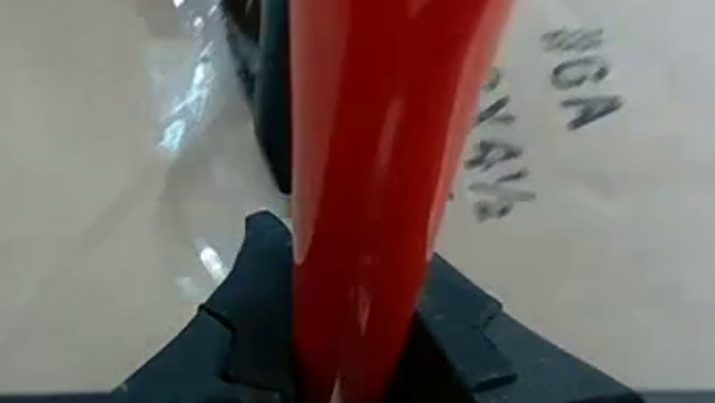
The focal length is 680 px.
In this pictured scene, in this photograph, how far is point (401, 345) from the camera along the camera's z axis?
0.252 ft

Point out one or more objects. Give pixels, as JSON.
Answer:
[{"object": "red utility knife", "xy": [416, 15]}]

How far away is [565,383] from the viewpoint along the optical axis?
6.4 centimetres

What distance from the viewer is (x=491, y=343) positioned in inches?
2.77

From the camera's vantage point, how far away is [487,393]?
0.201ft

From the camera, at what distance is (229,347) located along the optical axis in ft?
0.216

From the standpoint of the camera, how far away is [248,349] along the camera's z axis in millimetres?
66

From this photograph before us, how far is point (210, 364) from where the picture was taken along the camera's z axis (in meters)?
0.063
